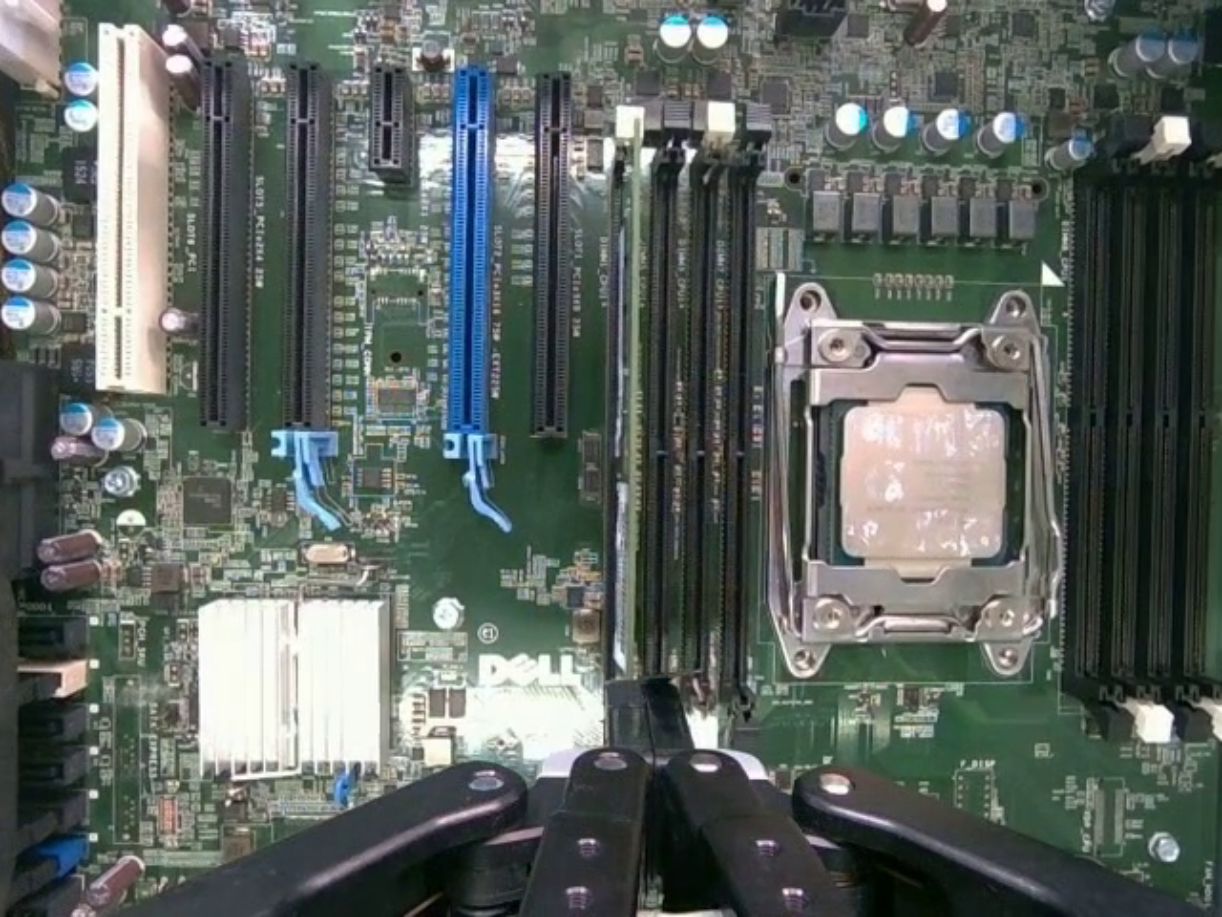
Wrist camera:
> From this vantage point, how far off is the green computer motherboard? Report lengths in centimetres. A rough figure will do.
The camera is 19 centimetres from the green computer motherboard.
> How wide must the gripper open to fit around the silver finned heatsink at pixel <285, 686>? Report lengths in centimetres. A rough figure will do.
Something like 4 centimetres.
